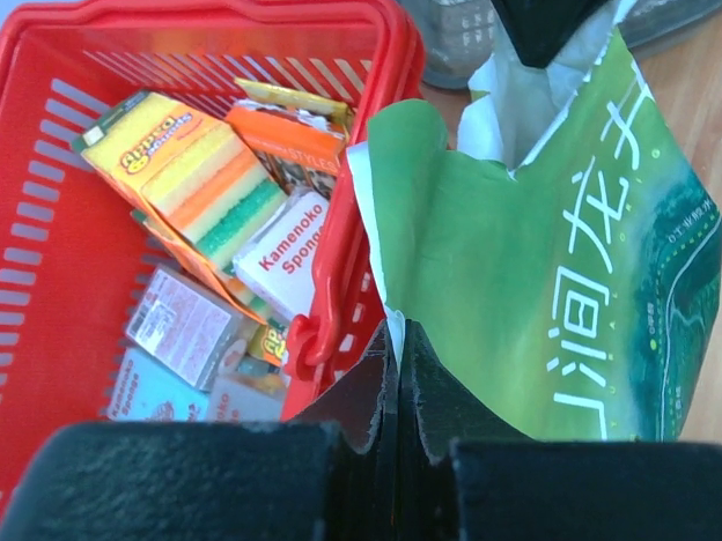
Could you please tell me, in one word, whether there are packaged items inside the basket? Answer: Yes
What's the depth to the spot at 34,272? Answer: roughly 15.5 inches
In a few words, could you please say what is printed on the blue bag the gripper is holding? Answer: The bag is green, with white characters.
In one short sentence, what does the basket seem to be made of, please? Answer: The basket seems to be made of plastic.
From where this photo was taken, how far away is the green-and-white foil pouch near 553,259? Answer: roughly 7.1 inches
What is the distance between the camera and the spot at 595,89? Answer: roughly 7.3 inches
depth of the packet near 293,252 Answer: roughly 11.9 inches
